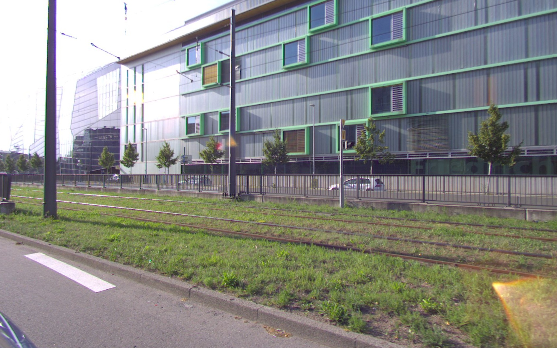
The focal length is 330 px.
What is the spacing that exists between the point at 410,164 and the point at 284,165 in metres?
14.3

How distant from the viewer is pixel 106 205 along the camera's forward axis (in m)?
14.7

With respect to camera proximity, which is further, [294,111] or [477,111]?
[294,111]

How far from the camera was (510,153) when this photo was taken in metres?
28.6

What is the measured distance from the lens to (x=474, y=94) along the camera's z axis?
2995cm

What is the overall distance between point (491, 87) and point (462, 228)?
90.7ft

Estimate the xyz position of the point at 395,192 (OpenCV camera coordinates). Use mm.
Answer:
(7041, 1087, 19942)

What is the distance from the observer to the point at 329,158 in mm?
37975

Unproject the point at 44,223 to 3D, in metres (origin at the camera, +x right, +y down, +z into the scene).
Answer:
(-6.55, 1.35, 8.92)

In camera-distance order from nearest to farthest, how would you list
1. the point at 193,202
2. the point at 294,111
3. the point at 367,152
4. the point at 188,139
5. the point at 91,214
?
the point at 91,214 < the point at 193,202 < the point at 367,152 < the point at 294,111 < the point at 188,139

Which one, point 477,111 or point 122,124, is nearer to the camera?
point 477,111

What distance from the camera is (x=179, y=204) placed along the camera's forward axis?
15.4 m

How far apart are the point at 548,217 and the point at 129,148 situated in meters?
54.3

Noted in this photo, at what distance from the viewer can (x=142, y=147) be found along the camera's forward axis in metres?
59.6

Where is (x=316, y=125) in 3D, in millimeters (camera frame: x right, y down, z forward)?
(4524, -5573, 38773)

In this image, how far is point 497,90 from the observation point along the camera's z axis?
29.0 metres

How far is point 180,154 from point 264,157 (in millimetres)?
22579

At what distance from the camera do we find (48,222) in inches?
369

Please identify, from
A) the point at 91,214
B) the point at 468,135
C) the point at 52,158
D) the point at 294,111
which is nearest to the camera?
the point at 52,158

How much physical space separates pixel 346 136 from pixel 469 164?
22549mm

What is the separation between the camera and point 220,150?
158ft

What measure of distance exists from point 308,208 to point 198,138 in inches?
1591

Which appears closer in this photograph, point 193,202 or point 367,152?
point 193,202
